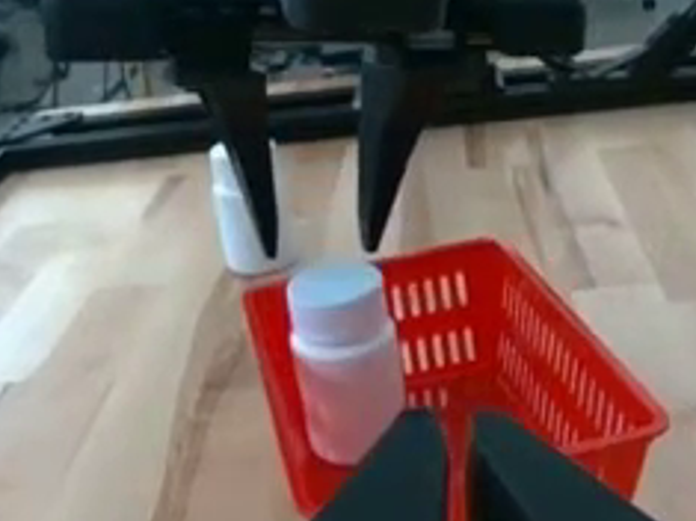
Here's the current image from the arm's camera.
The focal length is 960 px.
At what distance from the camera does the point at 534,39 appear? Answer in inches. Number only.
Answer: 13.5
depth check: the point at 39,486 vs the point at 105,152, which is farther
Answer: point at 105,152
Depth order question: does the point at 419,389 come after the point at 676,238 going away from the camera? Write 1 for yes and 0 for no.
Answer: 0
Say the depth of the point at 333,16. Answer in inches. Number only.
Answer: 10.7
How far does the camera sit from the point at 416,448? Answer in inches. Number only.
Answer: 3.6
